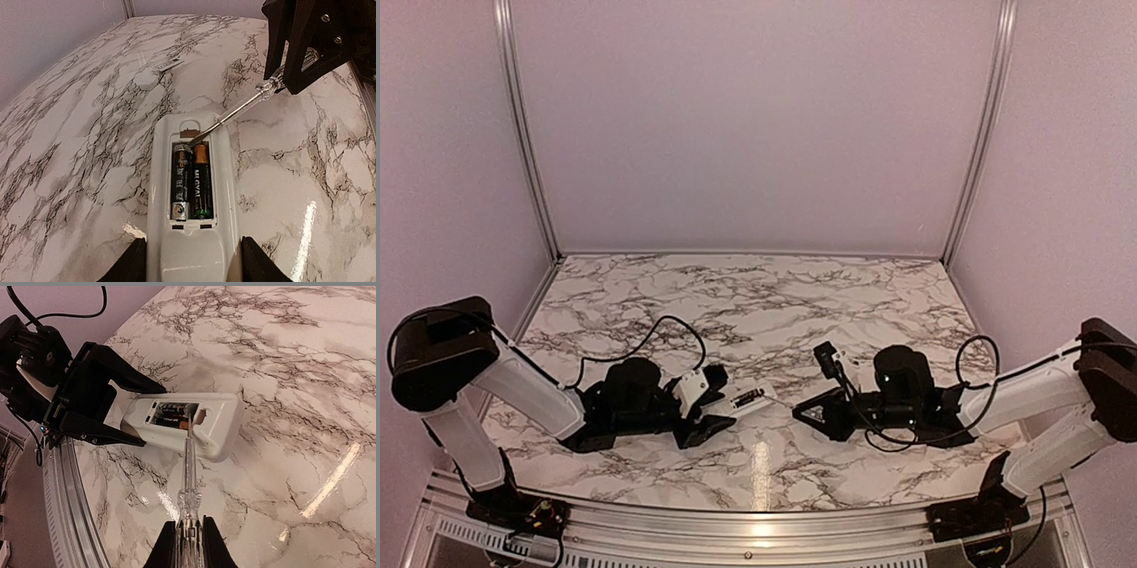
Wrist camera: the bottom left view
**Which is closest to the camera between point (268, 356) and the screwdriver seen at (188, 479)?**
The screwdriver seen at (188, 479) is in front.

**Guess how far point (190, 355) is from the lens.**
0.292 metres, roughly.

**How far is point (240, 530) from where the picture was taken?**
Depth: 0.145 metres.

